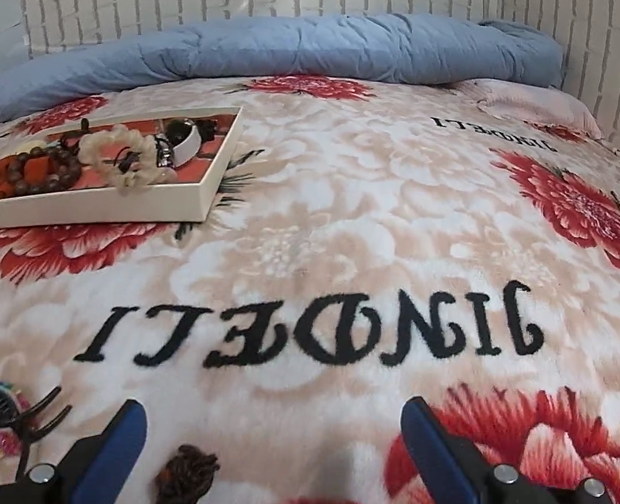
Using depth, how far is the point at (335, 334) from the point at (369, 182) (cm)? Roughly is fine. Just the number. 19
Give the depth of the point at (316, 253) relative to the camera. Report lengths in cm. Roughly is fine. Just the number. 24
How far off is the point at (562, 372) from whoever took this picture (cm)? Roughly is fine. Just the number. 16
Depth of the point at (189, 131) from the viewer (cm)? Roughly is fine. Just the number. 37
What's the straight distance from the point at (199, 432) over to the point at (316, 253) (cm)? Roughly is fine. Just the number. 14
